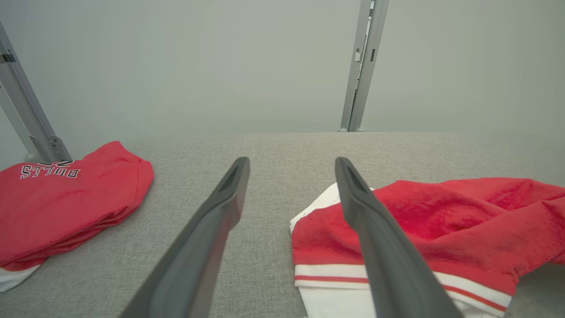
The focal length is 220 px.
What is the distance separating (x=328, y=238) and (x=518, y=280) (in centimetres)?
14.6

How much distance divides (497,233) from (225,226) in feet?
0.705

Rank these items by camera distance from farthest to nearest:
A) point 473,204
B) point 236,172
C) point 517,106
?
1. point 517,106
2. point 473,204
3. point 236,172

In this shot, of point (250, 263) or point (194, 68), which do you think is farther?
point (194, 68)

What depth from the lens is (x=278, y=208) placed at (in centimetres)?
25.0

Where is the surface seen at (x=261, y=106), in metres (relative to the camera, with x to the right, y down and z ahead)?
(-0.065, -0.151, 0.699)

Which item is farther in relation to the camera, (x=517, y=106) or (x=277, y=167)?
(x=517, y=106)

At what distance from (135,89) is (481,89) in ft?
3.730

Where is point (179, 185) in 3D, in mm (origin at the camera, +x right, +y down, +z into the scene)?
(-136, 44, 284)

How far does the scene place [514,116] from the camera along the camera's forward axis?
0.785m

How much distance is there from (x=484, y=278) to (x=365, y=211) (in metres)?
0.159

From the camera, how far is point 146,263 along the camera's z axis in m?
0.193

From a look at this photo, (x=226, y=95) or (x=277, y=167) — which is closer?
(x=277, y=167)

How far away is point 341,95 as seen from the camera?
70.4cm

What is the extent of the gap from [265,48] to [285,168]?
436mm

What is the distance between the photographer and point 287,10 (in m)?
0.569

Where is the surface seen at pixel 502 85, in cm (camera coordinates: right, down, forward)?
(76.8, -23.5, 71.7)

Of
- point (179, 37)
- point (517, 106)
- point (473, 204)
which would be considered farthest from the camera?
point (517, 106)

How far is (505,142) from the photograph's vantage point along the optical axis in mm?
429

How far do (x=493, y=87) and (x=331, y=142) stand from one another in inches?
29.50

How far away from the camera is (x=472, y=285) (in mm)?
148

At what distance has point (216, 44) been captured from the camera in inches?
23.46

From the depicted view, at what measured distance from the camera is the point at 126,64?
1.962 feet
